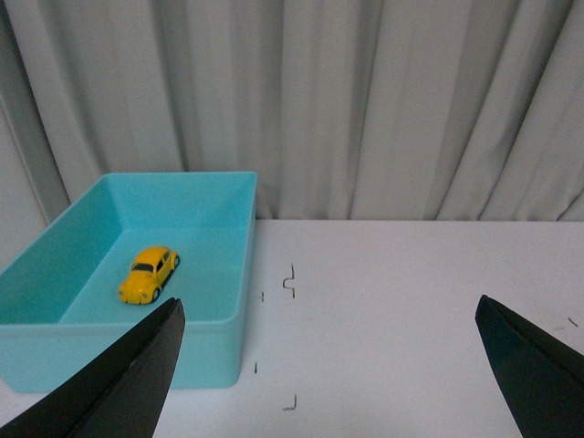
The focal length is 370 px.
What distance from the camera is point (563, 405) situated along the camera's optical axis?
7.3 centimetres

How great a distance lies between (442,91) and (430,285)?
272 millimetres

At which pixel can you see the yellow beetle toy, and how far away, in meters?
[149, 274], 0.446 meters

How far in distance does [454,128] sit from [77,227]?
1.827 ft

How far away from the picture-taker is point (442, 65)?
0.48 metres

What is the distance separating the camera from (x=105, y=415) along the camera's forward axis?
0.07 meters

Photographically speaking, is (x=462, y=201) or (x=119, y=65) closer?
(x=119, y=65)

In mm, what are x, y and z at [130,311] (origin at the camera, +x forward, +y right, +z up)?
(448, -200, -108)

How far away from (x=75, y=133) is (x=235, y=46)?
0.26m

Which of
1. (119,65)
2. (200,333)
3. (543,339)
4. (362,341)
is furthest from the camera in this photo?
(119,65)

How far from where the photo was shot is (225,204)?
1.871ft

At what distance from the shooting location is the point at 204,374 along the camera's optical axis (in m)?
0.35

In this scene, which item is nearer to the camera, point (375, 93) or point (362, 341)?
point (362, 341)

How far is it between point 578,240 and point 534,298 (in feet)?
0.75

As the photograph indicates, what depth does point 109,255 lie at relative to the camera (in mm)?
542

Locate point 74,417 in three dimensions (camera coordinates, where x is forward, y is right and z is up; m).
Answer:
(0.060, -0.036, -0.032)

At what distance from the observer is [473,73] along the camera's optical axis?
20.03 inches

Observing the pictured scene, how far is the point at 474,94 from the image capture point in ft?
1.73

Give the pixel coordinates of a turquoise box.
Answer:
(229,265)
